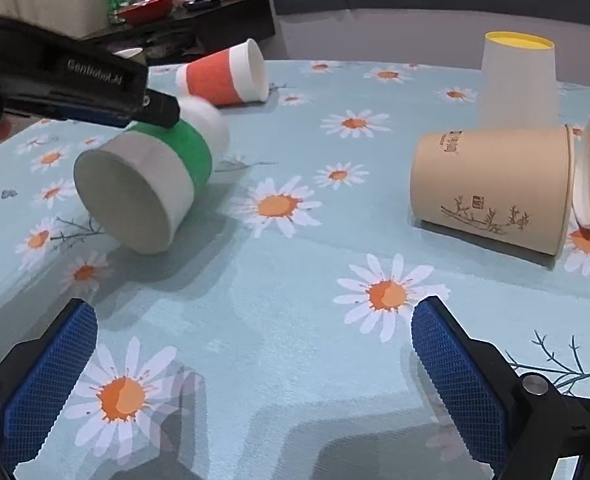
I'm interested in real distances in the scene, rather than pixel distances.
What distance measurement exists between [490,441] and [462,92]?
0.400m

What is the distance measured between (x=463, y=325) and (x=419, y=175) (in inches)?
3.14

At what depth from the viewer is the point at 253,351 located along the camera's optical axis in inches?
6.84

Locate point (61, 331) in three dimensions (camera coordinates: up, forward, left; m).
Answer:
(-0.026, 0.088, 0.059)

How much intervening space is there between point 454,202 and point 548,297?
72 mm

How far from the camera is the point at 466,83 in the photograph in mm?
404

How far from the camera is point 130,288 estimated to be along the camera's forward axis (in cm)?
21.2

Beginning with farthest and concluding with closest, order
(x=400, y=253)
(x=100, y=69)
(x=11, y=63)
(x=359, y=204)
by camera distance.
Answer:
(x=359, y=204), (x=400, y=253), (x=100, y=69), (x=11, y=63)

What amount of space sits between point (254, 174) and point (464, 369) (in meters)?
0.234

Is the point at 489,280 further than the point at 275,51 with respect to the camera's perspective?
No

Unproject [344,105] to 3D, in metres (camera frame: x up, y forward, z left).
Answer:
(0.137, 0.388, -0.053)

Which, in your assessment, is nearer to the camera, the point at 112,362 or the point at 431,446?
the point at 431,446

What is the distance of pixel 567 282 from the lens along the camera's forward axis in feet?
0.567

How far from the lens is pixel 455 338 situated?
9.7 cm

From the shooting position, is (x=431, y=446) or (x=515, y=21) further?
(x=515, y=21)

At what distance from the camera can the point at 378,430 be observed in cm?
13.8

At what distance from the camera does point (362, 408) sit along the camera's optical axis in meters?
0.146

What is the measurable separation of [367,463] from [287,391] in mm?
46

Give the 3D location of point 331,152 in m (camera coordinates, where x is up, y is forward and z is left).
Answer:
(0.069, 0.309, -0.030)

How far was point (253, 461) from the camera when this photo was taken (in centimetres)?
13.3

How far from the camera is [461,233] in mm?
216

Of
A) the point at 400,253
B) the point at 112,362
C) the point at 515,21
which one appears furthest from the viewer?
the point at 515,21

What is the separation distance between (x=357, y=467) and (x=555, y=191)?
143mm
